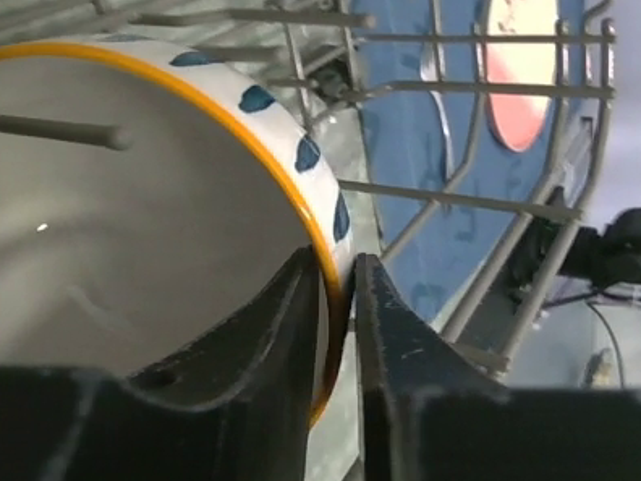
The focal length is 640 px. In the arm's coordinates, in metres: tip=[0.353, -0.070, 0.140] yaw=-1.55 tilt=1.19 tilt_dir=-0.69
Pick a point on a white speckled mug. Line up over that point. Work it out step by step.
White speckled mug: pixel (42, 251)
Where the gripper would land: (172, 241)
Gap right in the picture ≈ -0.018 m
Gap up in the picture ≈ -0.004 m
Picture right, in the arm's axes = (cos(yaw), sin(yaw)) = (cos(-1.55), sin(-1.55)) = (0.021, -1.000)
Picture up, in the arm's axes = (-sin(yaw), cos(yaw)) = (1.000, 0.021)
Move = gap right × picture right + gap up × picture up = -0.018 × (0.021, -1.000) + (-0.004) × (1.000, 0.021) = (-0.004, 0.018) m
Goal = tip + move = (0.353, -0.070) + (-0.004, 0.018) = (0.349, -0.052) m
Length of the move = √((-0.004)² + 0.018²) = 0.018 m
Lined up before the move (within 0.02 m)? 0.018 < 0.02, so yes
